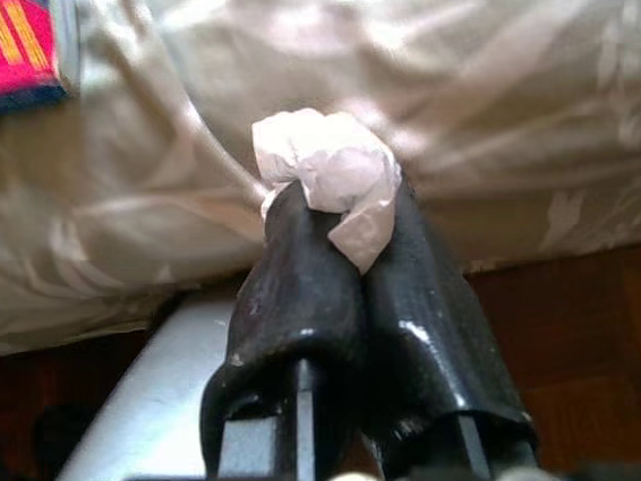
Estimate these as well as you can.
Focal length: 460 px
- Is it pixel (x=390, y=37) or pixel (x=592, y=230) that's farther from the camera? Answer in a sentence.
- Pixel (x=592, y=230) sits farther back.
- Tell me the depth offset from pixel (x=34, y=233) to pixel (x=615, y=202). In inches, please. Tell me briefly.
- 2.5 inches behind.
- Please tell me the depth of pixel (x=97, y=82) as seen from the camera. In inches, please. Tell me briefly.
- Looks like 6.9 inches.
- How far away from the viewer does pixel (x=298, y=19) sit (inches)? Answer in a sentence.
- Pixel (x=298, y=19) sits about 7.1 inches away.
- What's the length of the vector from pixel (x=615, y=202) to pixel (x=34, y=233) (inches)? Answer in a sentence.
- I get 11.9 inches.
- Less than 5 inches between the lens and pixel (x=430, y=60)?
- No
